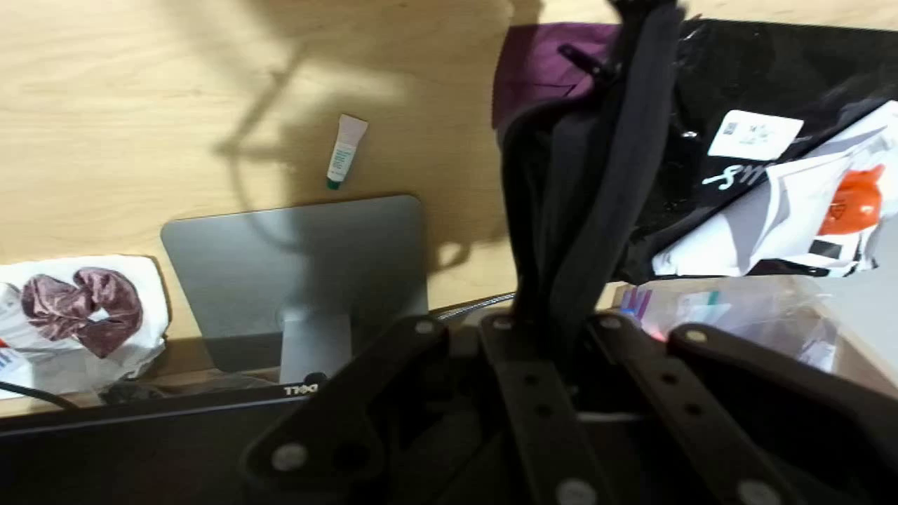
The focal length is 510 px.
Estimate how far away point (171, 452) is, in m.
0.358
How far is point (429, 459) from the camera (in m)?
0.110
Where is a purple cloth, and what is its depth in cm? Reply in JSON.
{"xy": [525, 69], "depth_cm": 43.8}
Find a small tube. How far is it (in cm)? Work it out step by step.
Pixel: (353, 127)
Edge pixels: (331, 188), (354, 118)
Size in the image = sqrt((354 - 331)**2 + (188 - 118)**2) = 74 px
Real size ~ 6.8 cm
Depth = focal length * real size / size in the image = 510 * 6.8 / 74 = 46.9 cm
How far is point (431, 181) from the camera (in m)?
0.500
